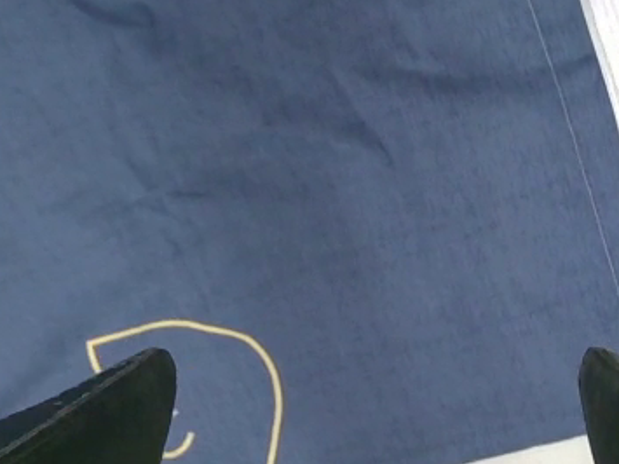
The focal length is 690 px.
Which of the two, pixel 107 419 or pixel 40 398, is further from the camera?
pixel 40 398

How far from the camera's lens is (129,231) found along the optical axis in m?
0.401

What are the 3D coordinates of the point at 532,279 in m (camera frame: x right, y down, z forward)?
(0.117, 0.025, 0.349)

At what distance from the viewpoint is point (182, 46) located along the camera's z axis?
0.358 m

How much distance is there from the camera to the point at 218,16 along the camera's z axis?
349 mm

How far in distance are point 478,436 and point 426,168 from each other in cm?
16.1

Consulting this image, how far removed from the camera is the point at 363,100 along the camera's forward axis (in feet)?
1.120

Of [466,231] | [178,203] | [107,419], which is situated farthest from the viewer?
[178,203]

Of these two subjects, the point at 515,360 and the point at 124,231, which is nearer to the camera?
the point at 515,360

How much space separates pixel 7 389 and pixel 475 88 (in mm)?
353

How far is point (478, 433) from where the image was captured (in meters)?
0.383

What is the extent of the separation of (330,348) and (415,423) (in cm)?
6.8

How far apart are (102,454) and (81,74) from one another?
0.301 meters

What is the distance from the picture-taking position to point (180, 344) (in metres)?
0.419

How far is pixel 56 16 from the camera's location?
14.65 inches

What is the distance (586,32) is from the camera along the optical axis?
30.4 centimetres

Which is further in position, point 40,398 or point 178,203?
point 40,398

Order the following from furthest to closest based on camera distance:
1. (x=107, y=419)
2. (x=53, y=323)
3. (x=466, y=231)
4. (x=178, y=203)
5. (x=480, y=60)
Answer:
(x=53, y=323)
(x=178, y=203)
(x=466, y=231)
(x=480, y=60)
(x=107, y=419)

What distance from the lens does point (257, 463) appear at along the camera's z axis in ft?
1.412

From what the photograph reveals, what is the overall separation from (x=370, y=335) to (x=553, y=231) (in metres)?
0.117

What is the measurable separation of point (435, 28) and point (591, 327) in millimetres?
174

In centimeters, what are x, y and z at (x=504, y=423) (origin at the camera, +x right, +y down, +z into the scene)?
(11.1, 10.9, 37.6)

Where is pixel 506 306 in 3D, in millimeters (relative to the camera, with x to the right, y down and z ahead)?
(106, 40, 357)
